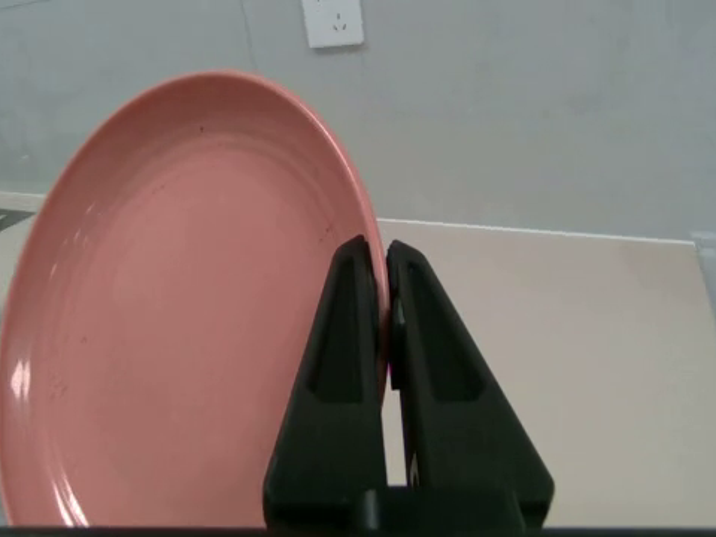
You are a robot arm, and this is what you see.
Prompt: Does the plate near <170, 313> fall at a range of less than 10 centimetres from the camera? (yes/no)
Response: No.

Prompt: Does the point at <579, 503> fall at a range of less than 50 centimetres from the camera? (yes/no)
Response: Yes.

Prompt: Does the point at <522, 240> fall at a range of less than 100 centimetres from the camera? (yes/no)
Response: Yes.

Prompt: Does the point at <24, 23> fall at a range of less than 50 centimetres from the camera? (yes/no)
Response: No.

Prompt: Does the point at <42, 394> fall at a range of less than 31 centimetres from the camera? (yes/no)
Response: Yes.

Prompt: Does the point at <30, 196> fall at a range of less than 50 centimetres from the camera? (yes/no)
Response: No.

